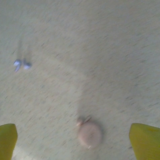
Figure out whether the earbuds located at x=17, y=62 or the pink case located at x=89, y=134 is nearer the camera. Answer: The pink case.
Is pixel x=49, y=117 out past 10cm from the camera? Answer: Yes.
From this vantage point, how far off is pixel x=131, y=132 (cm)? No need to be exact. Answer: 9cm.
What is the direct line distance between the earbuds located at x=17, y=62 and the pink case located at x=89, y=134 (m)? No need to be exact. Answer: 0.25m.
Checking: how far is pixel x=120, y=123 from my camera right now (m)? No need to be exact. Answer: 0.28m.
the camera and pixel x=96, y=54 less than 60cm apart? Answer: Yes.
